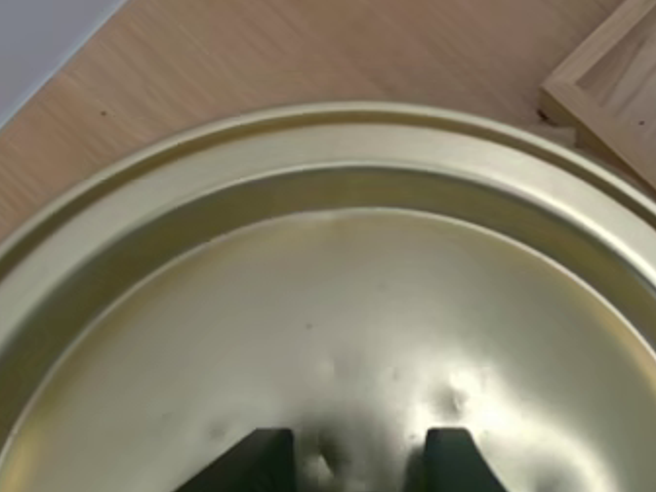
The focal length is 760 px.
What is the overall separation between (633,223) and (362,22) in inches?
6.87

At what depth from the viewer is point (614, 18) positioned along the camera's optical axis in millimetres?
236

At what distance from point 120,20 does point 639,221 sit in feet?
0.776

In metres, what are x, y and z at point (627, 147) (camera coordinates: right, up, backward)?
(0.094, 0.031, -0.229)

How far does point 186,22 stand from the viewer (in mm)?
302

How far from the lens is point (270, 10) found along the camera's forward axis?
0.294 meters

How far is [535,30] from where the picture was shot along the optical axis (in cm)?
26.7

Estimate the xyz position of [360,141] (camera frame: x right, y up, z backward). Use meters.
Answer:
(0.007, 0.020, -0.146)

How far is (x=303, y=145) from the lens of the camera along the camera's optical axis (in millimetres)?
147

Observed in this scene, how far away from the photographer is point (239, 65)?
0.294 metres

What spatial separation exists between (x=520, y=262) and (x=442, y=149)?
0.087ft

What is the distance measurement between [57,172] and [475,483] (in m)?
0.248

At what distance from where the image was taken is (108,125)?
304 millimetres

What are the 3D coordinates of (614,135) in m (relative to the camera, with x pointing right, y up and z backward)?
(0.090, 0.035, -0.230)

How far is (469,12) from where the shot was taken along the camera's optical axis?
274 mm

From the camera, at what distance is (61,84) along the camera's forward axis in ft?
1.021
